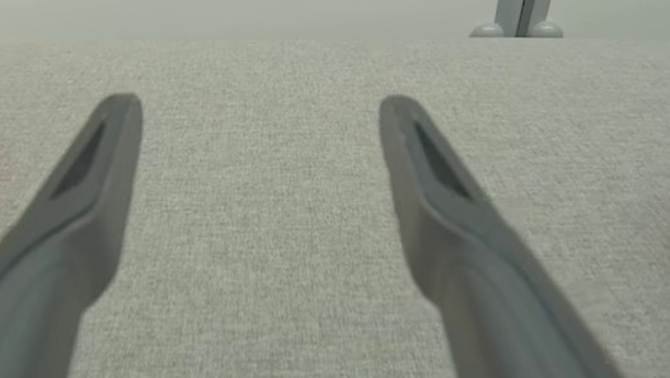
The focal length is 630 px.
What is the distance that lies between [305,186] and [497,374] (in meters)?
0.22

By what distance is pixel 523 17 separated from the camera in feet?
2.42

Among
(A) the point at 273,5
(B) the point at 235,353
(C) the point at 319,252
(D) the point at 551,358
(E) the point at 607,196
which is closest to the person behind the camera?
(D) the point at 551,358

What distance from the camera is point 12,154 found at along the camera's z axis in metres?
0.30

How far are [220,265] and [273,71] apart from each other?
16.6 centimetres

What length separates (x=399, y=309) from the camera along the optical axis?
0.24 metres

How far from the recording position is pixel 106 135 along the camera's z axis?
3.54 inches

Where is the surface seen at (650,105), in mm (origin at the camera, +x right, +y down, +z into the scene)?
(172, -46, 353)

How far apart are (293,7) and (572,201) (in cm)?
49.0

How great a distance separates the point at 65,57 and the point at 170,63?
0.07 metres

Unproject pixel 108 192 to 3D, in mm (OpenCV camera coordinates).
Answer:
(-30, 1, 83)

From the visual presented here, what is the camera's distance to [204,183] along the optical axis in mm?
285

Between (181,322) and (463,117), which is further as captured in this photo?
(463,117)

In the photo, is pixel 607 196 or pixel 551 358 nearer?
pixel 551 358

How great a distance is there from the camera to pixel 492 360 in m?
0.07

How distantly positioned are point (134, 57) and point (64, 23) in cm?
37.3

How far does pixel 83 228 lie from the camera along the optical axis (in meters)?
0.08

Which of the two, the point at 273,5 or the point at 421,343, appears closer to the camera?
the point at 421,343

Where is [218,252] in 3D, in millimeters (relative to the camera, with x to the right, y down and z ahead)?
(-47, 25, 253)

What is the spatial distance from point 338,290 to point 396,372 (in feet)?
0.12

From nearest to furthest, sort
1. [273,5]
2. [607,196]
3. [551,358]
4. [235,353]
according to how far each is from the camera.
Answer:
[551,358] < [235,353] < [607,196] < [273,5]

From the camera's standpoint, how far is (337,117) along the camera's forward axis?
33.3 cm

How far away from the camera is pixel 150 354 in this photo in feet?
0.72
